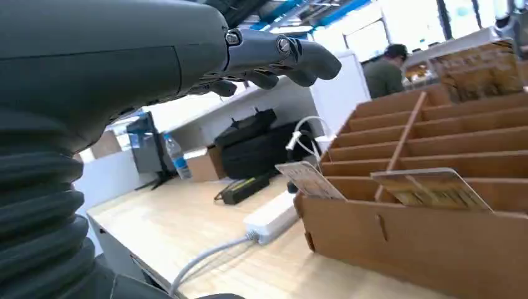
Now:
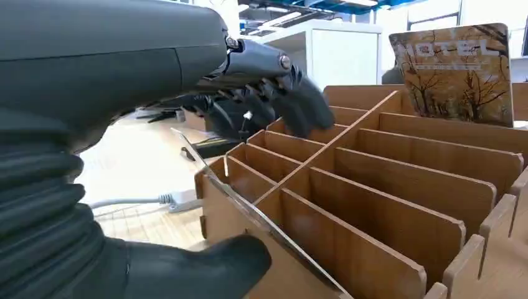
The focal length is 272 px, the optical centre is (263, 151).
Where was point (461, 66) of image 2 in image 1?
[485, 66]
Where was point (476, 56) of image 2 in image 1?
[494, 58]
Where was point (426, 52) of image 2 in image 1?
[459, 62]
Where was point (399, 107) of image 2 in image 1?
[429, 103]
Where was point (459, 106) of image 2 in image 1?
[486, 89]
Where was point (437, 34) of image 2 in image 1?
[465, 51]
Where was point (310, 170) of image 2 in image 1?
[400, 162]
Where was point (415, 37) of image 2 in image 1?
[450, 56]
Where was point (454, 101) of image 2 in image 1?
[482, 87]
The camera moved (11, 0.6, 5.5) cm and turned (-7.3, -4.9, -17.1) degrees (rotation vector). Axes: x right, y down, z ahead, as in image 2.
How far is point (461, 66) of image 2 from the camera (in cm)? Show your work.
Match in image 1: (485, 66)
Lens distortion: small
Corrected for the turn = (485, 66) rotated by (7.3, 4.9, 17.1) degrees = (559, 101)
Disparity in x = 559 - 461 = 98 px
Pixels from centre = 559 - 263 = 296 px
Depth = (focal length × move right - pixels from centre × move ahead) / disparity = (272 × 11 - 296 × 5.5) / 98 = (2992 - 1628) / 98 = 1364 / 98 = 13.9 cm
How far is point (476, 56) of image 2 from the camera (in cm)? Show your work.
Match in image 1: (494, 58)
Lens distortion: small
Corrected for the turn = (494, 58) rotated by (7.3, 4.9, 17.1) degrees = (573, 95)
Disparity in x = 573 - 476 = 97 px
Pixels from centre = 573 - 263 = 310 px
Depth = (focal length × move right - pixels from centre × move ahead) / disparity = (272 × 11 - 310 × 5.5) / 97 = (2992 - 1705) / 97 = 1287 / 97 = 13.3 cm
